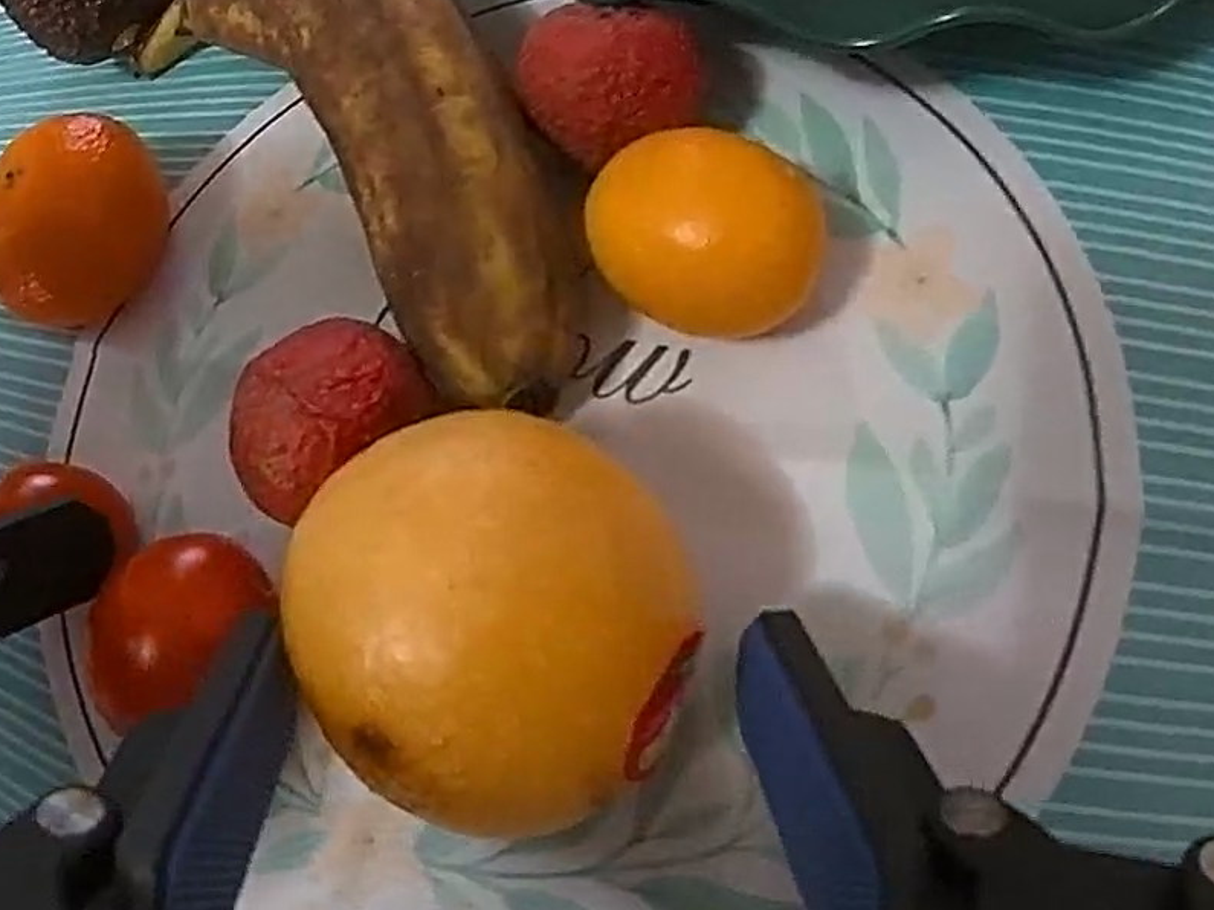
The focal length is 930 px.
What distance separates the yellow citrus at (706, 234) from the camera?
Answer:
The camera is 12.8 cm from the yellow citrus at (706, 234).
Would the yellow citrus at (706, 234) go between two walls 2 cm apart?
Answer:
No.
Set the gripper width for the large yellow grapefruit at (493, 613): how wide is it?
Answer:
Approximately 4.7 cm.
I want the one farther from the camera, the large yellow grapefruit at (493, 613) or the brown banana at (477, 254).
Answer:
The brown banana is deeper.
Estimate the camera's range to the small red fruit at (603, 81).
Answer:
The small red fruit at (603, 81) sits about 14.3 cm away.
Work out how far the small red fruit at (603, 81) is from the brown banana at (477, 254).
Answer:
Straight line: 3.6 cm.
